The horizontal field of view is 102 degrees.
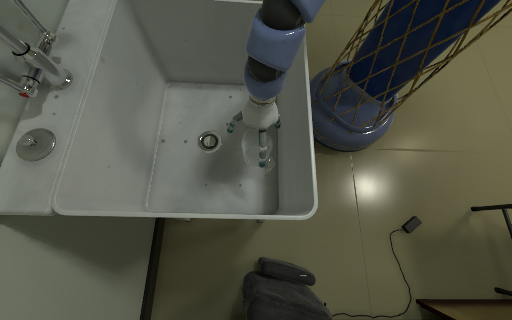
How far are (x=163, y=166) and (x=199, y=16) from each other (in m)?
0.474

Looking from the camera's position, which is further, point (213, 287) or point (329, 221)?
point (329, 221)

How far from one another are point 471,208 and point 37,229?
2.010 meters

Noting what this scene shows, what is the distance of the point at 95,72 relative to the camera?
18.32 inches

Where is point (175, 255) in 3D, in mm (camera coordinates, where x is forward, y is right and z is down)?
(1132, -436, 517)

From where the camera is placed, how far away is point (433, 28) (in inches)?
32.37

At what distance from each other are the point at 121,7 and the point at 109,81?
21.2 cm

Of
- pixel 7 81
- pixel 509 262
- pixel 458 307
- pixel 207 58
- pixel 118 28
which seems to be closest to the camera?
pixel 7 81

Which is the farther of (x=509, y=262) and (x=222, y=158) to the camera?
(x=509, y=262)

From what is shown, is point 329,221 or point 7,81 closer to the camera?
point 7,81

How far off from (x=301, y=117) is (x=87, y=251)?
2.380 ft

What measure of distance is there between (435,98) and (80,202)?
6.880ft

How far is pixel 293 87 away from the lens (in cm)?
59.2

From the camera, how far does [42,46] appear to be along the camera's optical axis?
1.320ft

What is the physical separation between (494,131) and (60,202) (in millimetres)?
2349

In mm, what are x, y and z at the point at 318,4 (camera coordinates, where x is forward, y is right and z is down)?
(314, 94, -233)

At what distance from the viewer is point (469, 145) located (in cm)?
144.0

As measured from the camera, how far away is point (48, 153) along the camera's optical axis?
1.301ft

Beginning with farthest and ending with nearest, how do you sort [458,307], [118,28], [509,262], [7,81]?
1. [509,262]
2. [458,307]
3. [118,28]
4. [7,81]

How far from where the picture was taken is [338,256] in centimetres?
117.4

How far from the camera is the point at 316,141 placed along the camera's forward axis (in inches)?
53.46

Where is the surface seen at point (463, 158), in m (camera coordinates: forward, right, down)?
(1.407, 1.397, -0.010)

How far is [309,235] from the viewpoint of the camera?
120.1cm
